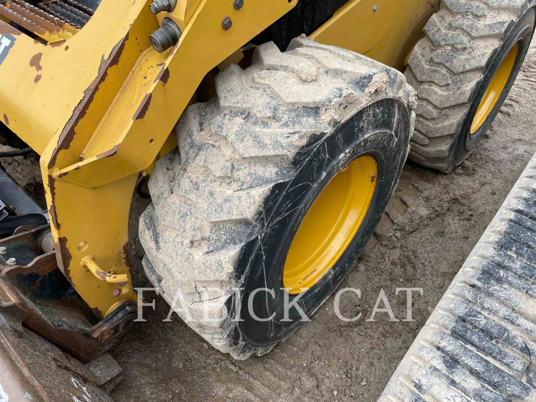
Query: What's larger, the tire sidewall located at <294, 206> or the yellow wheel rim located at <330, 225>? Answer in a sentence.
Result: The tire sidewall wins.
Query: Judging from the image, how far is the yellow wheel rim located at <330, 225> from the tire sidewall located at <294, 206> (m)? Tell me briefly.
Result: 0.48 metres
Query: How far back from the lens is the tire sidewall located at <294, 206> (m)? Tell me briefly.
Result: Around 1.31 metres.
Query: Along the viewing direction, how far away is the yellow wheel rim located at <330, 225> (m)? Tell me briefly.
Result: 1.77 metres or so.
